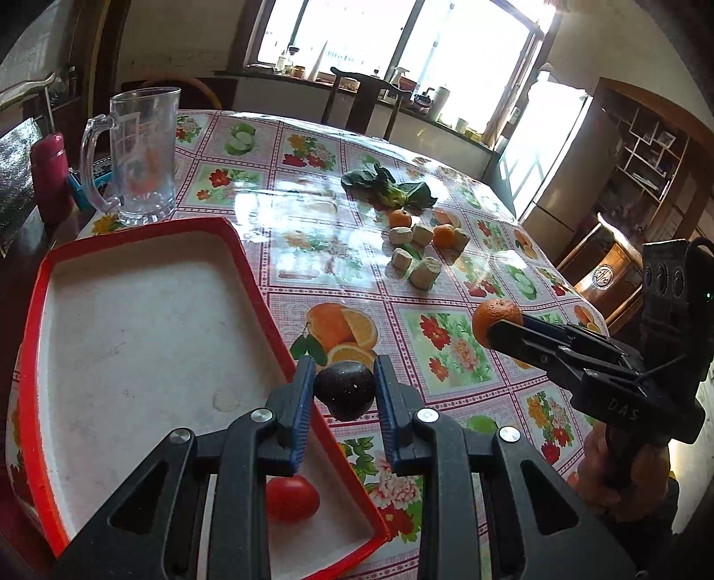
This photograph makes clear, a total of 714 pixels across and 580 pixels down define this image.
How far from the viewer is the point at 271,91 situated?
1.213 metres

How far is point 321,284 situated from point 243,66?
1596 millimetres

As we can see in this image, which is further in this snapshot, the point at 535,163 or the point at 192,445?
the point at 535,163

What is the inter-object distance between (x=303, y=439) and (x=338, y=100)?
1614 mm

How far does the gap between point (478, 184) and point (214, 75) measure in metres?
1.508

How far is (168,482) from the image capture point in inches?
1.83

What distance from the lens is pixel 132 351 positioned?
158 millimetres

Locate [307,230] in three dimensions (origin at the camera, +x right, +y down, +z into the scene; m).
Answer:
(-0.043, -0.075, 0.325)

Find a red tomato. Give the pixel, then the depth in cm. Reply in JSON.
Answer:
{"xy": [292, 498], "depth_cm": 11.5}

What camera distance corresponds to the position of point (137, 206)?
230 millimetres

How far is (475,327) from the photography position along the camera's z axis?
0.519 feet

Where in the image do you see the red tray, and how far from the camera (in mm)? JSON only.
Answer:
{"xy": [263, 308], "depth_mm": 196}

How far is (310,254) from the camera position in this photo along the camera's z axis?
296 millimetres

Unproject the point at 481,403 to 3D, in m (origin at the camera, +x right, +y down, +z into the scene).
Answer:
(0.134, 0.107, 0.227)

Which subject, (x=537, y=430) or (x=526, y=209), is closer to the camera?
(x=537, y=430)

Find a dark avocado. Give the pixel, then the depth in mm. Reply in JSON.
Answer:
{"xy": [345, 389], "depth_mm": 110}

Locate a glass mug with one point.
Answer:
(143, 156)

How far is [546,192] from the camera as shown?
1184 millimetres

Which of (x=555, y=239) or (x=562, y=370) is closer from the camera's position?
(x=562, y=370)

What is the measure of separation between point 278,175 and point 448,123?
1.676 meters

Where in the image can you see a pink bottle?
[51,179]

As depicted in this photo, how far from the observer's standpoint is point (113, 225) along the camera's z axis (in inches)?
9.20
